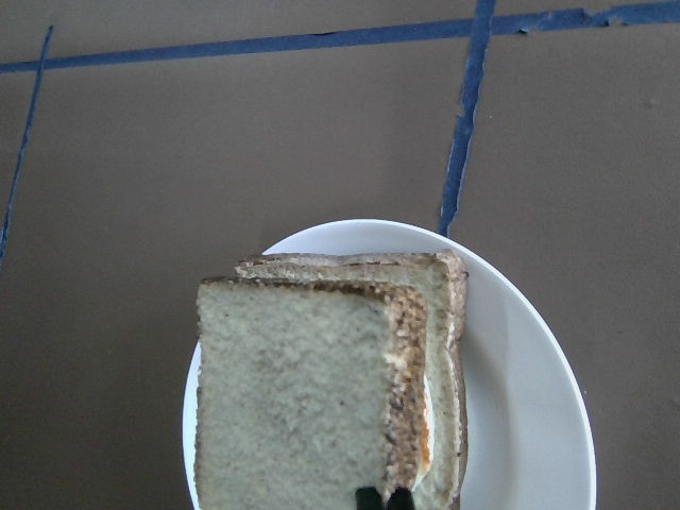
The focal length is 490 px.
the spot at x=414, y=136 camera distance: 261 millimeters
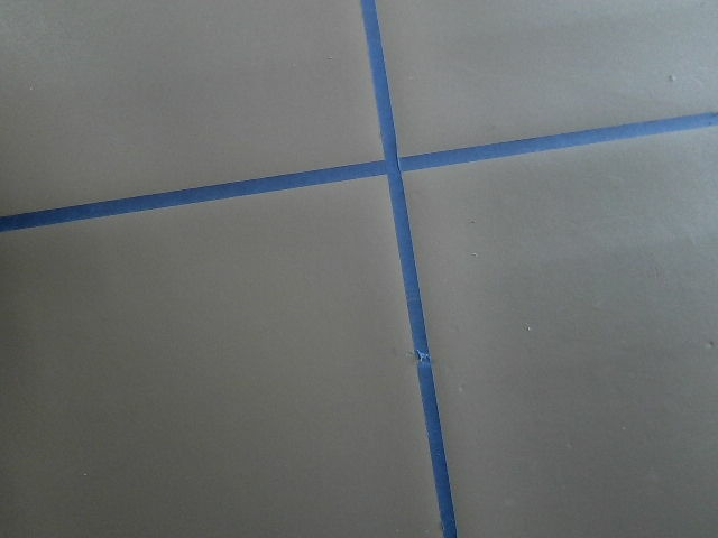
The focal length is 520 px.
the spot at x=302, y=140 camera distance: 354 millimeters
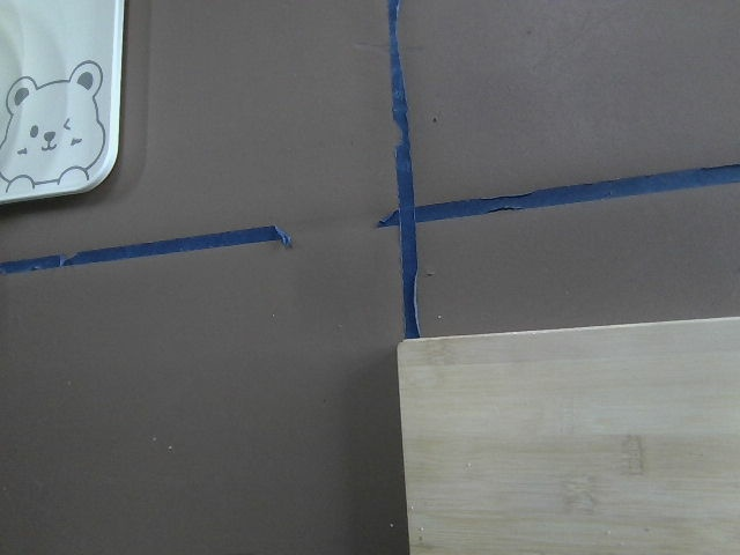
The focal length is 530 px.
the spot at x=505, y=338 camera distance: 288 millimeters
